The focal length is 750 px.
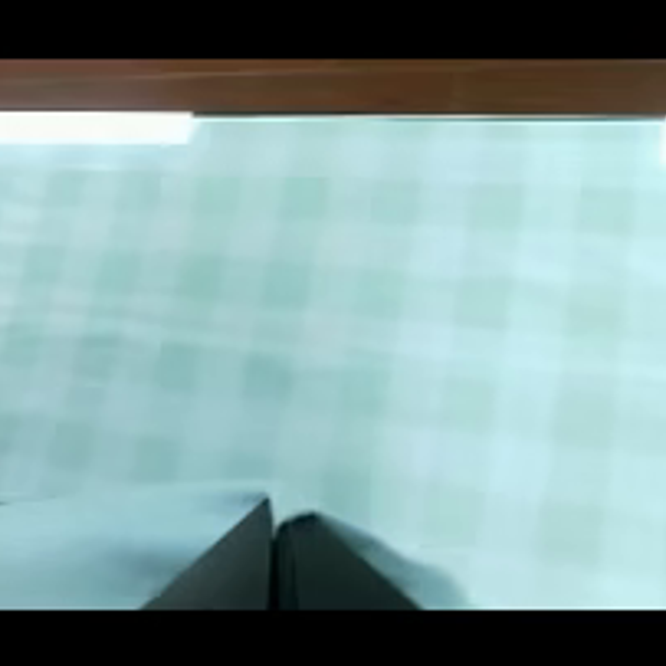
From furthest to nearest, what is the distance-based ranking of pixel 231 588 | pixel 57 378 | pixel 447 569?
1. pixel 57 378
2. pixel 447 569
3. pixel 231 588

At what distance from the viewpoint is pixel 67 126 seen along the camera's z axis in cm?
71.8

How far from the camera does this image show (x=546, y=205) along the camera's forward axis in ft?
1.973

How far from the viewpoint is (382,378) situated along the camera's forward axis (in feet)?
1.889

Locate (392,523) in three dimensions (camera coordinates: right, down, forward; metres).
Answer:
(0.042, 0.136, 0.535)

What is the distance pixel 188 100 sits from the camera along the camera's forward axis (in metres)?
0.682

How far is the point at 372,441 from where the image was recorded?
560 mm

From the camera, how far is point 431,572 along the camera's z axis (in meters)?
0.516

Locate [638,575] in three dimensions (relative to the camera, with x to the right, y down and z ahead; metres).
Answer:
(0.194, 0.156, 0.492)

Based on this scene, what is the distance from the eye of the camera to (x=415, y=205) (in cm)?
62.3

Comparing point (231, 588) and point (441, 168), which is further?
point (441, 168)

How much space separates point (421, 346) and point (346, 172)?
169 millimetres

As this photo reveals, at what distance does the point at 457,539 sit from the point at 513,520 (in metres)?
0.040

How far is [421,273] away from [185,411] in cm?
21.6

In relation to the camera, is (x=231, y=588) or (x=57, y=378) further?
(x=57, y=378)

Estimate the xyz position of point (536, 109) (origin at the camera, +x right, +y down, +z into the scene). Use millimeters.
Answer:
(159, -175, 620)

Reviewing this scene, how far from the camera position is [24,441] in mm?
613

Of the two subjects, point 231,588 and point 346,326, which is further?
point 346,326

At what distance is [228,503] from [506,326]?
246 mm

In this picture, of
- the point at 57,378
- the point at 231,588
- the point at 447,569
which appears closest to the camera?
the point at 231,588

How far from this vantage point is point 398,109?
0.648m

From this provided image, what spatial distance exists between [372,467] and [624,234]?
9.96 inches

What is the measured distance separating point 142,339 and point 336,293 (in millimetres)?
166
